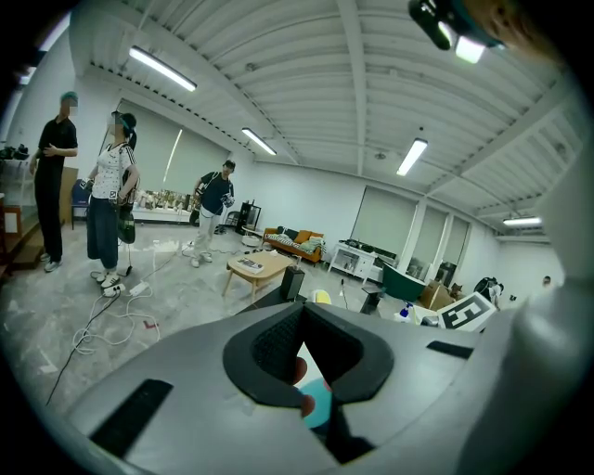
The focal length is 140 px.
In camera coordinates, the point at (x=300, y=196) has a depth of 158.8 in.
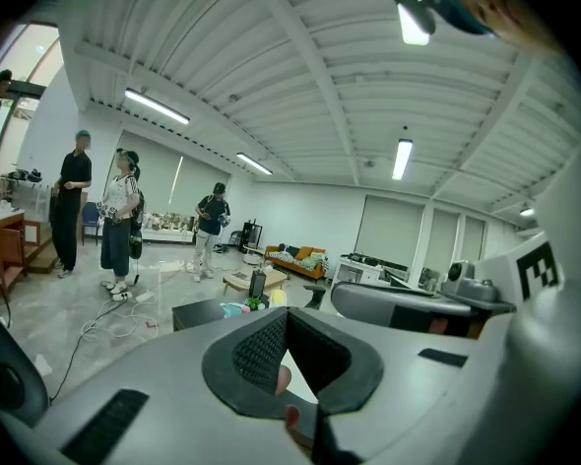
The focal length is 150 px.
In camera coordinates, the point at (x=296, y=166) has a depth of 149.8 in.
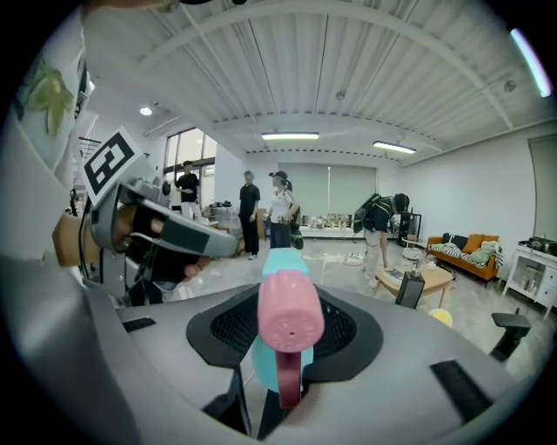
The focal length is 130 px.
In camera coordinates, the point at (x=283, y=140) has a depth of 122.2 in.
